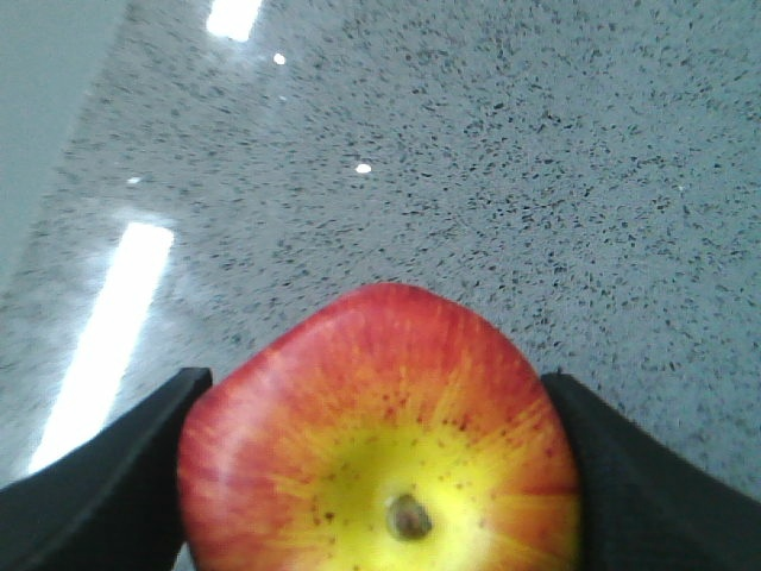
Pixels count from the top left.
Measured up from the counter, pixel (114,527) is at 5.9 inches.
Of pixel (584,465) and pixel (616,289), pixel (584,465) is higher.
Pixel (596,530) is 5.4 inches above the counter.
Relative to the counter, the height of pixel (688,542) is 6.4 inches.
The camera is 9.1 inches above the counter.
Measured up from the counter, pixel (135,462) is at 5.7 inches.
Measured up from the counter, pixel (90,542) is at 6.1 inches.
